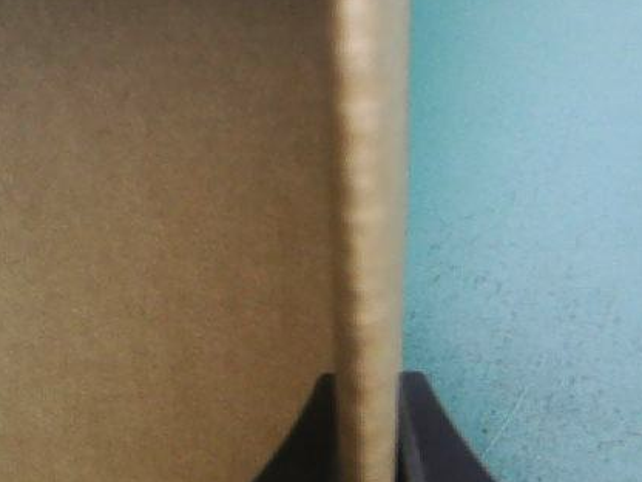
Q: does the spot at (474,39) sit further than 100 cm away from the lens
True or false?
A: false
Q: how far is the spot at (630,217) from the spot at (411,332) in real life
A: ~12.8 cm
Q: Which one is closer up, the spot at (118,241) or the spot at (556,285)?
A: the spot at (118,241)
Q: How far does the camera sit from the spot at (547,14)?
A: ~44.5 cm
